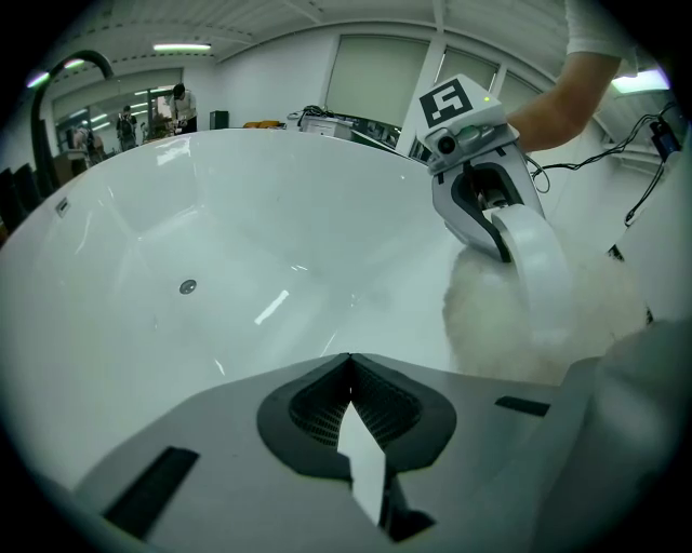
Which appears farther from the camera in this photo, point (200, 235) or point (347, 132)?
point (347, 132)

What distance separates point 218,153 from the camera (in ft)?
1.797

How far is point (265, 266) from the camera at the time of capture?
585 millimetres

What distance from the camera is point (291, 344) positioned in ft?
1.426

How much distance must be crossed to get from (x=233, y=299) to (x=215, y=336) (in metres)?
0.133

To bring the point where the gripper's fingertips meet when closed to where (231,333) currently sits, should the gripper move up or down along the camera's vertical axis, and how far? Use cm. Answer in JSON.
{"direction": "down", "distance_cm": 11.7}

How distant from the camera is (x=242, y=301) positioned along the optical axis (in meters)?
0.482

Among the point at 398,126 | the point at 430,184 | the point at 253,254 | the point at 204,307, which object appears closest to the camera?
the point at 430,184

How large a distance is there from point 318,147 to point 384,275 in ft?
1.436

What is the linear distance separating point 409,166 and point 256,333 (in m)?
0.617

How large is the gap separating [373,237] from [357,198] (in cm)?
12.1

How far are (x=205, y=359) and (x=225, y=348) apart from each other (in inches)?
2.59

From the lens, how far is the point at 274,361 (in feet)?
1.285

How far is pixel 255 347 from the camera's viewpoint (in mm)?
405

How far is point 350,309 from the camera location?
0.518 metres

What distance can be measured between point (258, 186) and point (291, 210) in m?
0.189

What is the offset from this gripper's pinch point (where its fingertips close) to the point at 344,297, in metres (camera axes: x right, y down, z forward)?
(-0.018, 0.019, 0.425)

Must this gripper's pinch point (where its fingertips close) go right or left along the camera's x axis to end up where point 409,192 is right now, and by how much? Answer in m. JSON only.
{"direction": "right", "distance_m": 0.149}

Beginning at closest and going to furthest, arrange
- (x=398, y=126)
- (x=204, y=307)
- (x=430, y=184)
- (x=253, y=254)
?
(x=430, y=184)
(x=204, y=307)
(x=253, y=254)
(x=398, y=126)

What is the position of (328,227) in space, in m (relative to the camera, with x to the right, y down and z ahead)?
(-0.062, -0.156, 0.510)

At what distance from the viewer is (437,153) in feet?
0.451

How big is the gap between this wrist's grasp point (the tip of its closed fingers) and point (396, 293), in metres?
0.379

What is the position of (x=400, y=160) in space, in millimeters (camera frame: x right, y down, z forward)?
(133, -290, 348)

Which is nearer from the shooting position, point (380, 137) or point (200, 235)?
point (200, 235)

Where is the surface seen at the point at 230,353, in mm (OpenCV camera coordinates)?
(-324, 217, 372)

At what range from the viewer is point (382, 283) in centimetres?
49.2

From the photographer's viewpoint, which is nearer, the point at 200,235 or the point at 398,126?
the point at 200,235
